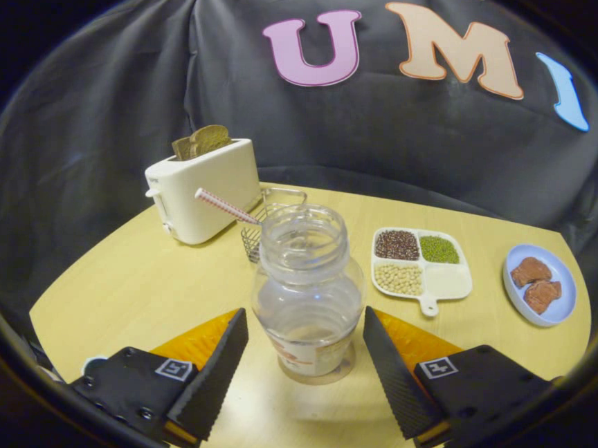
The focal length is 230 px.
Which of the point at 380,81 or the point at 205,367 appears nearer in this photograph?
the point at 205,367

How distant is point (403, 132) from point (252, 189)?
0.432 m

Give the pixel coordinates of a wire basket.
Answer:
(253, 234)

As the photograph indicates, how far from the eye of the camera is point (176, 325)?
0.240 meters

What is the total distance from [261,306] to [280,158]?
2.536 ft

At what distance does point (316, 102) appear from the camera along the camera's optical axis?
1.953ft

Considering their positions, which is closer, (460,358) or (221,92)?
(460,358)

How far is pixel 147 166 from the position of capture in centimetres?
75.1

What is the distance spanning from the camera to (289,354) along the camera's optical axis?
12.6cm

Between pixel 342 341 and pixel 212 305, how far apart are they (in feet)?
0.703

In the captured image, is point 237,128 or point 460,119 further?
point 237,128

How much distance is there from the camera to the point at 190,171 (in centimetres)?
33.7

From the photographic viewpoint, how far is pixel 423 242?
317 millimetres

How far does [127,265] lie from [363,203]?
51.8 centimetres

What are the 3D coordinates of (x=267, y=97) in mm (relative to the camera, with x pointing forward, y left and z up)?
(660, 113, 498)

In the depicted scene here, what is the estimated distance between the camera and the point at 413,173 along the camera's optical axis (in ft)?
1.906

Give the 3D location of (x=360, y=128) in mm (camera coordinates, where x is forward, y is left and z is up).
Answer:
(583, -174, 314)

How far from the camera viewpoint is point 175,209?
355 mm

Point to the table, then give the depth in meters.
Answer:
(140, 287), 0.303 meters
